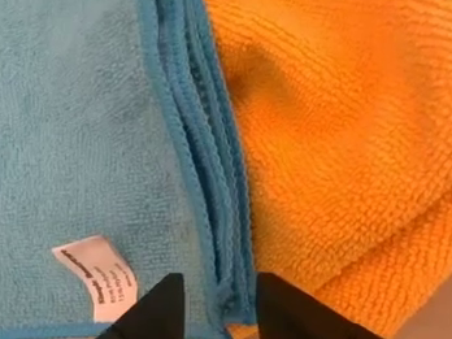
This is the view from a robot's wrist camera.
The orange towel at (x=407, y=82) doesn't move. Which way, right or left, does the knobbly blue cloth at (x=83, y=138) need to travel in the image to reach it?
A) left B) right
=> B)
After a forward step of 0.03 meters, would the gripper's fingertips sit beyond the orange towel at (x=407, y=82)?
A) No B) Yes
=> B)
